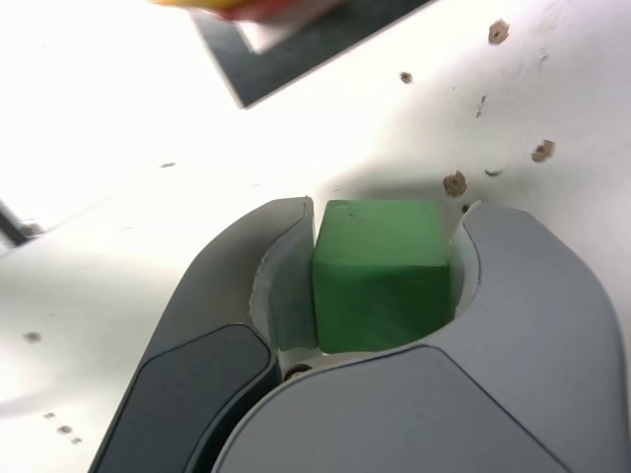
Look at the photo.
Input: How far are the point at <495, 171> and the point at <28, 76> from each other in cm? Leave out the unit.
Output: 23.6
Input: What's the depth of the point at <371, 190> in this frame in cm? Leave out the unit.
Output: 19.5
Input: Give the depth of the point at <495, 171> relative to the camera. Give it in cm. Leave out the unit.
Output: 18.1
Input: How far away does the point at <28, 76> sit from the point where this was shot in cm? Leave out the unit.
Output: 19.2
Input: How far away does the point at <378, 134> sit from the point where this was shot in cm? Leave out the unit.
Output: 18.1
Input: Tell me which of the point at <35, 138> and the point at <304, 105> is more distant from the lens.
Output: point at <35, 138>
Input: What's the distance to the point at <148, 82> from the camera position in cm? Leave out the unit.
Output: 18.5
